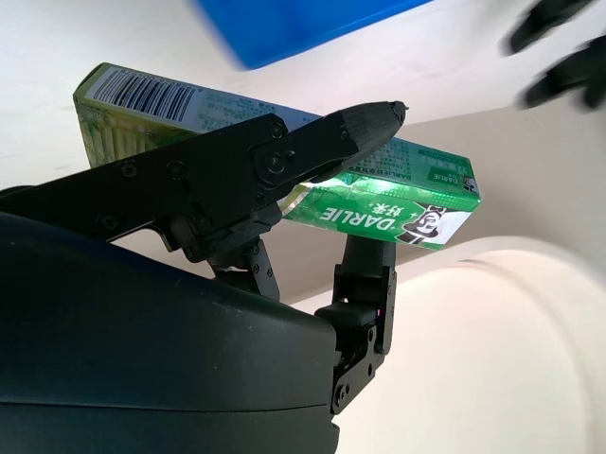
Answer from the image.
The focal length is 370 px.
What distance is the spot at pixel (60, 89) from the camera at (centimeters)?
Around 27.6 cm
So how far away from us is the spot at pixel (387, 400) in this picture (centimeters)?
Around 65.3 cm
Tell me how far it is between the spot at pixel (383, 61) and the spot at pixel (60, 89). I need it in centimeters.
Around 29.7 cm
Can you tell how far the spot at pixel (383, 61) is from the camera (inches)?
Around 15.4 in
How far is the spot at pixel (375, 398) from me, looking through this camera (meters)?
Around 0.646 m
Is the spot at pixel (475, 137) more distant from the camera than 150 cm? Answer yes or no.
No
